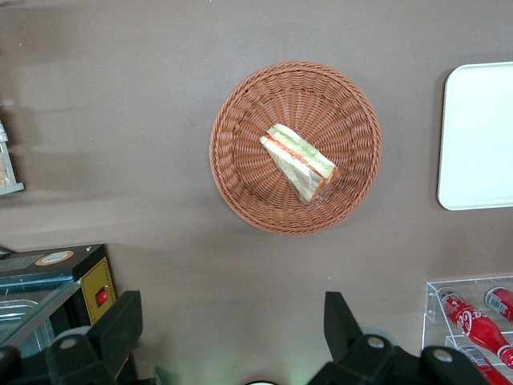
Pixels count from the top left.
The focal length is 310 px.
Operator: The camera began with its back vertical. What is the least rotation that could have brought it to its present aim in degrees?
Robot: 78
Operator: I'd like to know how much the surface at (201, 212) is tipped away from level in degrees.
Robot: 0
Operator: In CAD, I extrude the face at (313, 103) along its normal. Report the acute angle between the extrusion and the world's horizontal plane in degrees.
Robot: 89
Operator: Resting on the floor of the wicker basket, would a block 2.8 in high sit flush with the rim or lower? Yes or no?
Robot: no
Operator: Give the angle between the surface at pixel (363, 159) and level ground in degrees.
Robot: 59
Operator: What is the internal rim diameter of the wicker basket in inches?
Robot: 10.8
